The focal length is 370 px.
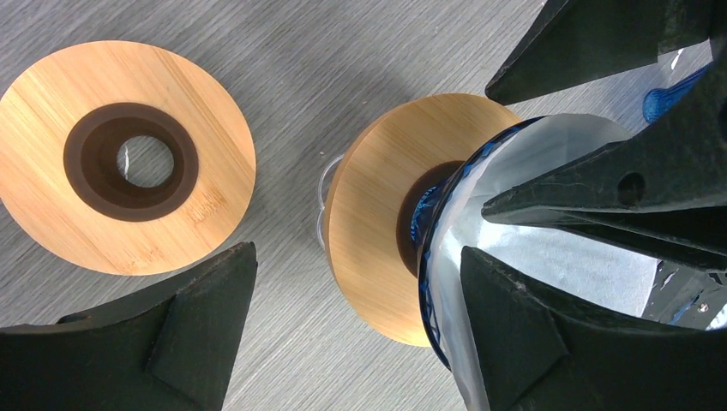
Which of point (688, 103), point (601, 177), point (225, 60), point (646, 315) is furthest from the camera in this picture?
point (646, 315)

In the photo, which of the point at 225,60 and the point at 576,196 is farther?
the point at 225,60

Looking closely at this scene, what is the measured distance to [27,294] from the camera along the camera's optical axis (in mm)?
204

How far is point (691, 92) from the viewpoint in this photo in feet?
0.217

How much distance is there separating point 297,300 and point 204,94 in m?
0.142

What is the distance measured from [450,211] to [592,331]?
0.047 meters

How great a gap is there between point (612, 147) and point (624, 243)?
5.4 centimetres

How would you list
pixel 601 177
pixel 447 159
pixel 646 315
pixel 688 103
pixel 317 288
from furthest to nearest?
pixel 646 315 → pixel 317 288 → pixel 447 159 → pixel 601 177 → pixel 688 103

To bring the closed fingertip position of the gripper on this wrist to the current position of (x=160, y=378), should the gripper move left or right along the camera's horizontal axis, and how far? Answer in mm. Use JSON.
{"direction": "left", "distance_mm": 42}

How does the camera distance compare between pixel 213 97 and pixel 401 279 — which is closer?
pixel 401 279

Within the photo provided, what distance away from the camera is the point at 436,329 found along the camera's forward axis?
10.7cm

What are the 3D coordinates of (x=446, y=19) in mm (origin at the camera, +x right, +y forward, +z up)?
(58, 256, 131)

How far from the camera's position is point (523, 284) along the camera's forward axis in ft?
0.329

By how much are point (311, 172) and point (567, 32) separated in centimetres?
15.9

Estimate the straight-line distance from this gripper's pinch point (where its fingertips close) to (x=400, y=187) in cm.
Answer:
3.4

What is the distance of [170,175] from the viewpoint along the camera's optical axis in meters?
0.213

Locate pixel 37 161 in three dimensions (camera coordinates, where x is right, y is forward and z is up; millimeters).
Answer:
(-156, 176, 22)

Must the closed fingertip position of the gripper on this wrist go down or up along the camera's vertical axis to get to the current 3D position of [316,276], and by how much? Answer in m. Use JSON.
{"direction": "down", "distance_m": 0.030}

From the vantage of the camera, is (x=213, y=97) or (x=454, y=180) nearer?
(x=454, y=180)

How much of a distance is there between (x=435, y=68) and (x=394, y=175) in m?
0.135

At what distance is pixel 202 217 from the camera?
0.203 m

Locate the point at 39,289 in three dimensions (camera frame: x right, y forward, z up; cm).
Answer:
(-18.1, 20.6, -4.6)

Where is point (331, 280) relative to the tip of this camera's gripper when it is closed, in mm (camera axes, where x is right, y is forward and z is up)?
(-20, 109, -33)

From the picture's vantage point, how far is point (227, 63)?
21.8 cm

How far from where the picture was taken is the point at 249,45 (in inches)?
8.67

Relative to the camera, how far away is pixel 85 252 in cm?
18.8
